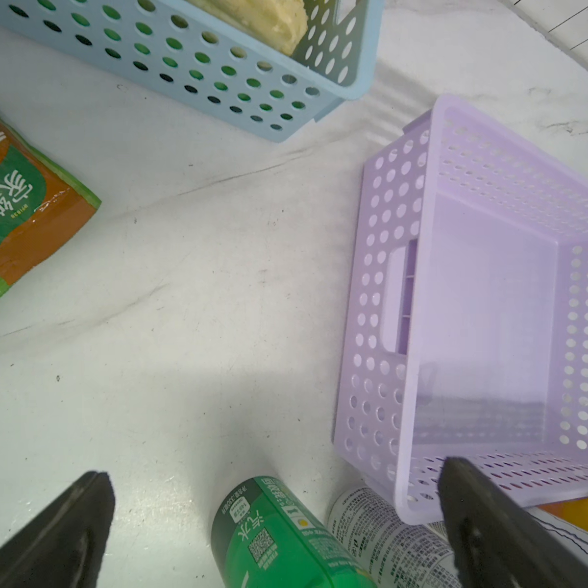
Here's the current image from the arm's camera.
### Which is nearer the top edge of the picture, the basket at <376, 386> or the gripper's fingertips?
the basket at <376, 386>

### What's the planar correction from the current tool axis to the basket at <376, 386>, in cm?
right by 8.1 cm, then down by 6.6 cm

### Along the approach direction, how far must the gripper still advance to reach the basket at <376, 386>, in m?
about 0.114 m

